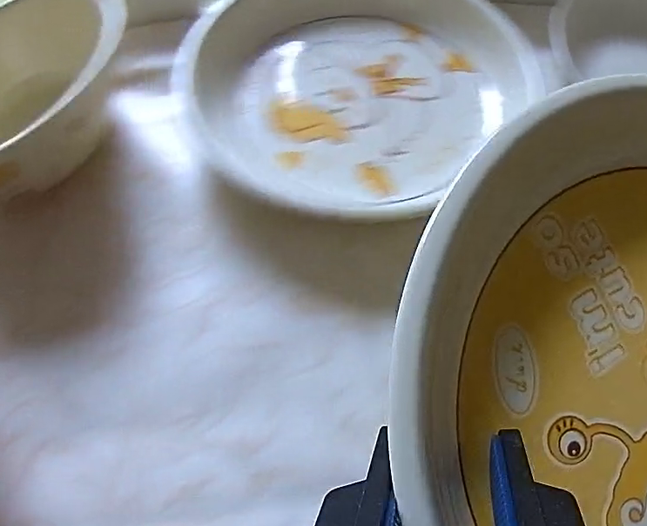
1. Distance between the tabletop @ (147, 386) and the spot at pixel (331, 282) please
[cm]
8.1 cm
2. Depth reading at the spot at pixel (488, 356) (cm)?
12.0 cm
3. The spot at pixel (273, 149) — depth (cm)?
23.8 cm
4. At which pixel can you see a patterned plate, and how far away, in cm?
(356, 116), 24.8 cm
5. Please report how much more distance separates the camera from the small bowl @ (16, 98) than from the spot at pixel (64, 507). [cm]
7.8 cm
